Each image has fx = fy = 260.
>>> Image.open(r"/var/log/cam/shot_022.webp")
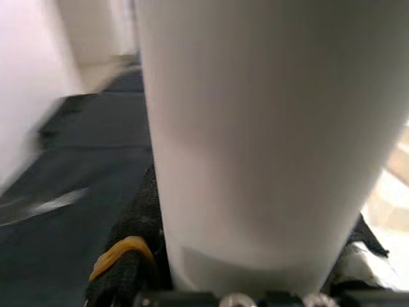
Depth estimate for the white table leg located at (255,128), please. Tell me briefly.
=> Roughly 0.049 m from the viewpoint.
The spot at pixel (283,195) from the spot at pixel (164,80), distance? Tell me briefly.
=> Straight line: 0.035 m.
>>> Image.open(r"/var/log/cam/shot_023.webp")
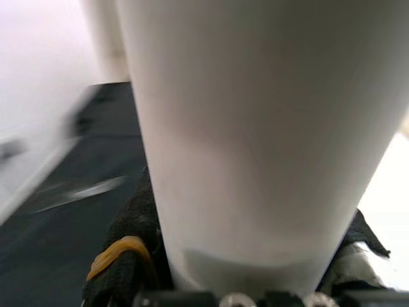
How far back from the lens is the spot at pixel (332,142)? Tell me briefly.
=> I'd estimate 0.050 m.
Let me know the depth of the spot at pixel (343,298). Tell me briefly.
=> I'd say 0.058 m.
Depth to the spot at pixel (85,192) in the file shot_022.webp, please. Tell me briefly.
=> About 0.336 m.
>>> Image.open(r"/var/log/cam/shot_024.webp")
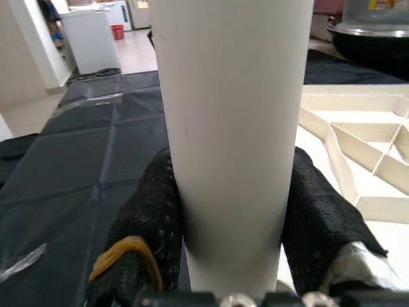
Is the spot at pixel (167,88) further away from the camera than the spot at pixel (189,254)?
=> nope
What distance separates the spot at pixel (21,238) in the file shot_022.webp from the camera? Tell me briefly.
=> 0.276 m from the camera.
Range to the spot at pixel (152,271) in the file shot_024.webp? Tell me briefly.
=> Looks like 0.057 m.
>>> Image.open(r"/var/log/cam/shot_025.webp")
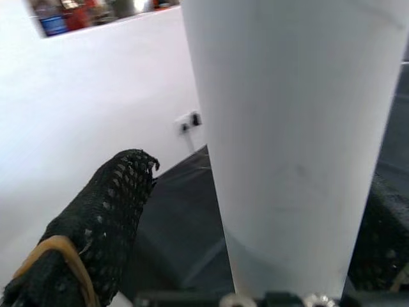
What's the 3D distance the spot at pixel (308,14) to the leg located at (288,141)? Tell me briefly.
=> Straight line: 0.022 m.
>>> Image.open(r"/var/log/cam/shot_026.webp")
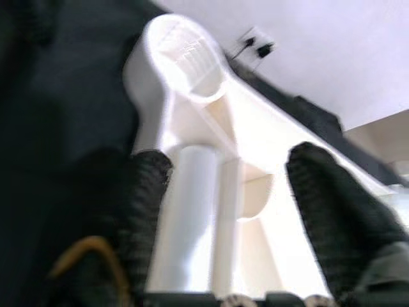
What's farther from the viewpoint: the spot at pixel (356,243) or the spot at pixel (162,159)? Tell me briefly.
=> That's the spot at pixel (162,159).
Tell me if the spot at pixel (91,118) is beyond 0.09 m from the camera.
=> yep
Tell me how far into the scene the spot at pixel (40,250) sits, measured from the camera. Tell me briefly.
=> 0.111 m.
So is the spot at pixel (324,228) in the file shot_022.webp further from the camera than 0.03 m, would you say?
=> yep
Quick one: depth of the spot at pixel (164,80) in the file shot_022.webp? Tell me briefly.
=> It's roughly 0.050 m from the lens.
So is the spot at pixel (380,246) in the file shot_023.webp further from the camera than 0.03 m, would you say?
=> yep
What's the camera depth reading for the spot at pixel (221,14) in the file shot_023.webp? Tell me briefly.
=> 0.040 m from the camera.
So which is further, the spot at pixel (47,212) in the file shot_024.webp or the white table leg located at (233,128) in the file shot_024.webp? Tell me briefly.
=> The spot at pixel (47,212) in the file shot_024.webp is farther.
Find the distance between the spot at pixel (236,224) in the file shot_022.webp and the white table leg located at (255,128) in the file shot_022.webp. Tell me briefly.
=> Estimated: 0.025 m.
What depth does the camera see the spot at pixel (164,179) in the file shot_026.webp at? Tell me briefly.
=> 0.095 m, roughly.
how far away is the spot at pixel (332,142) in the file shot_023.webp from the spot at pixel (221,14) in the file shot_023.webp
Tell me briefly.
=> Close to 0.031 m.
